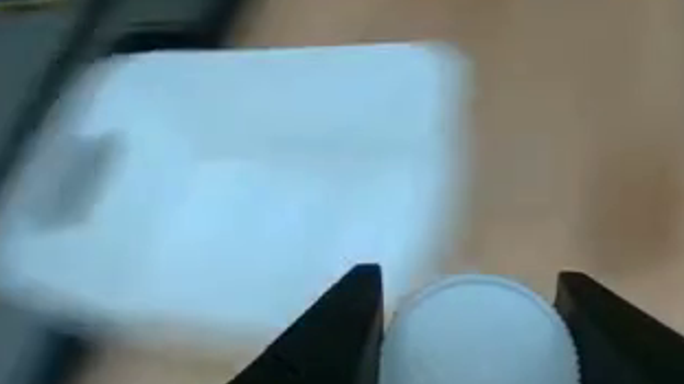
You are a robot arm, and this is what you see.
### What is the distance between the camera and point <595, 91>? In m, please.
0.380 m

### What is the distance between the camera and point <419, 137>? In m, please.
0.360 m

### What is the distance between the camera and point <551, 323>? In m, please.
0.098 m

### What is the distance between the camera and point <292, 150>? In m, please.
0.397 m

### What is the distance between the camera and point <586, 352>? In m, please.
0.084 m

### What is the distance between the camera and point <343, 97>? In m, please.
0.357 m

